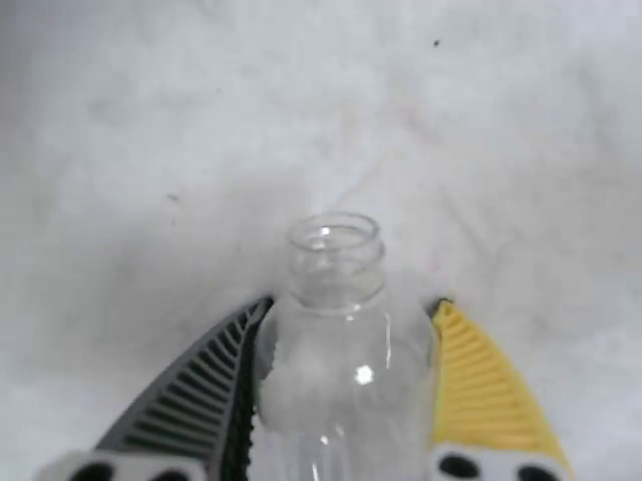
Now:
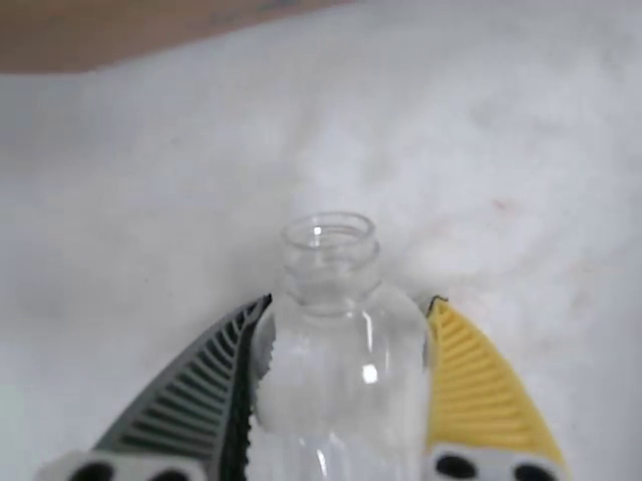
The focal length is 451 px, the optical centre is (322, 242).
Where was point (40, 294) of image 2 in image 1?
out of view
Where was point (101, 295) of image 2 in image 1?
out of view
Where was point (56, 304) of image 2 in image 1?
out of view
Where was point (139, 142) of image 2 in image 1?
out of view
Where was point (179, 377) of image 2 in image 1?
on the gripper
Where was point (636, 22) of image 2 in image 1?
out of view
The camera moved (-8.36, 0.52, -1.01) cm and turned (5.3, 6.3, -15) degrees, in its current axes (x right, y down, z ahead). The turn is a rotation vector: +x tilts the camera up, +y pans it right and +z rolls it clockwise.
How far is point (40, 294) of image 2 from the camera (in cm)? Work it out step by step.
Same point in image 1: out of view, so can't triangulate
Estimated depth ≈ 14.3 cm
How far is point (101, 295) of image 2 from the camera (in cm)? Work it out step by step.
Same point in image 1: out of view, so can't triangulate
Estimated depth ≈ 14.2 cm
